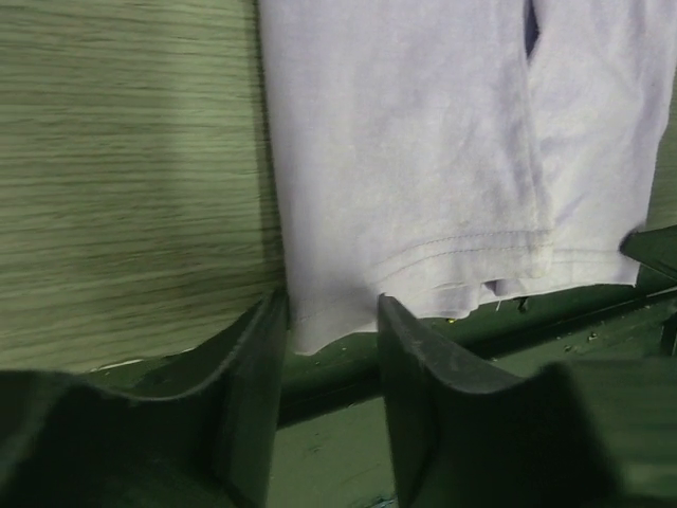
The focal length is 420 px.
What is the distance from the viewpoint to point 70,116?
0.363 feet

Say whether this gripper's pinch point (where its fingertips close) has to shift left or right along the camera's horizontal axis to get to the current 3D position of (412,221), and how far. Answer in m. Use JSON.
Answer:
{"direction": "right", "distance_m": 0.031}

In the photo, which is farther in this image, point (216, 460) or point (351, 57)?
point (351, 57)

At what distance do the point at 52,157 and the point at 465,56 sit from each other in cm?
14.3

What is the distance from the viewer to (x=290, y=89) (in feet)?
0.426

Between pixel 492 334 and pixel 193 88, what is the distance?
19.1cm

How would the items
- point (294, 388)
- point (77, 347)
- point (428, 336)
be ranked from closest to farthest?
1. point (428, 336)
2. point (77, 347)
3. point (294, 388)

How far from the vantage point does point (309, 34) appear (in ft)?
0.425

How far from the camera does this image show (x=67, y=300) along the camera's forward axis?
121mm

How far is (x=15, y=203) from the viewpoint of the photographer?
0.110m

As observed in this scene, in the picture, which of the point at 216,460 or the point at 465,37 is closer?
the point at 216,460

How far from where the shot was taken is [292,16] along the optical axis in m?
0.128

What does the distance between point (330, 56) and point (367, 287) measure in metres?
0.081

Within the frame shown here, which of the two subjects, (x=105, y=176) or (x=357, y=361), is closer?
(x=105, y=176)

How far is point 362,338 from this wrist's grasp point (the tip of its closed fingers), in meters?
0.044

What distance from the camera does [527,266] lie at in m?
0.181

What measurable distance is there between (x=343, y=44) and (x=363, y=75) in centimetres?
1.2

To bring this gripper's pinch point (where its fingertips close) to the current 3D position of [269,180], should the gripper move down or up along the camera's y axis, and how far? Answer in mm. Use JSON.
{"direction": "up", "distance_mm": 44}

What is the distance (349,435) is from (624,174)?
19.5cm

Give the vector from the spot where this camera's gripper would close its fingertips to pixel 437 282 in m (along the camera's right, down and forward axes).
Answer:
(0.043, -0.008, 0.020)

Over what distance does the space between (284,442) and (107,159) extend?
12.5 centimetres

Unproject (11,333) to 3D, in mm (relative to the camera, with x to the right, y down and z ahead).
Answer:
(-93, 22, 116)

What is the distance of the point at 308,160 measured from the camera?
0.449ft

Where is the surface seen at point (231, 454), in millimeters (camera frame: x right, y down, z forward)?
(-18, 34, 70)

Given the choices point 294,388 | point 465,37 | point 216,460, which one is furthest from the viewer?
point 294,388

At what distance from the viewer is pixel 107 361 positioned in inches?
5.11

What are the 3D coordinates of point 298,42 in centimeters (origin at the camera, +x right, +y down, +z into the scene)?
(-1.3, -6.6, 12.9)
